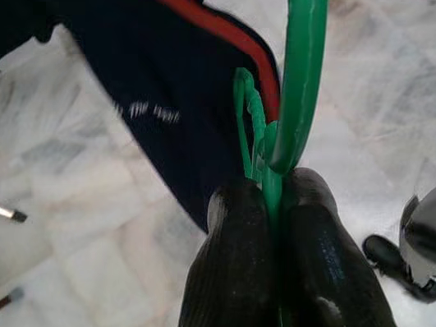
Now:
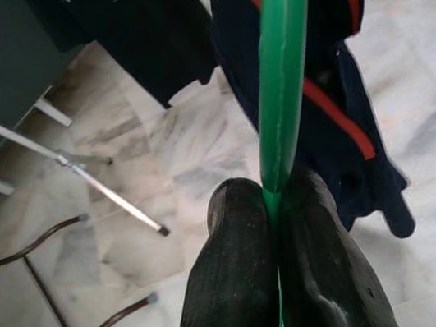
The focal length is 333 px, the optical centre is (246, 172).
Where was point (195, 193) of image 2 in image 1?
[53, 168]
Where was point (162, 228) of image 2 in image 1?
[16, 214]
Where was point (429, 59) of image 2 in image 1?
[275, 15]
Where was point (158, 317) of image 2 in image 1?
[28, 313]
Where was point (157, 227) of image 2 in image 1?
[8, 213]
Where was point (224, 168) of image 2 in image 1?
[84, 136]
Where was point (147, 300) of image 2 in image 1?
[9, 298]
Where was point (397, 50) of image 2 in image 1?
[246, 6]
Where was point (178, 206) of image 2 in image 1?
[33, 186]
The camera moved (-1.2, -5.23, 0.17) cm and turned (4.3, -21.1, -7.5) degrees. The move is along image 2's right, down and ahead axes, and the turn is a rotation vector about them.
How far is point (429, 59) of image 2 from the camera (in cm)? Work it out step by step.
In image 1: (275, 15)
Lens distortion: small
Corrected for the turn = (275, 15) rotated by (-4.3, 21.1, 7.5) degrees = (427, 42)
Disparity in y = 42 - 59 = -17 px
Pixels from centre = 42 - 172 = -130 px
Depth = (focal length * move down - pixels from centre * move ahead) / disparity = (333 * (-5.23) - (-130) * 0.17) / (-17) = (-1741.59 - (-22.1)) / (-17) = -1719.49 / (-17) = 101.1 cm
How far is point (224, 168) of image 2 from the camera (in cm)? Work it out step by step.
In image 1: (84, 136)
Lens distortion: small
Corrected for the turn = (84, 136) rotated by (-4.3, 21.1, 7.5) degrees = (222, 152)
Disparity in y = 152 - 168 = -16 px
Pixels from centre = 152 - 172 = -20 px
Depth = (focal length * move down - pixels from centre * move ahead) / disparity = (333 * (-5.23) - (-20) * 0.17) / (-16) = (-1741.59 - (-3.4)) / (-16) = -1738.19 / (-16) = 108.6 cm
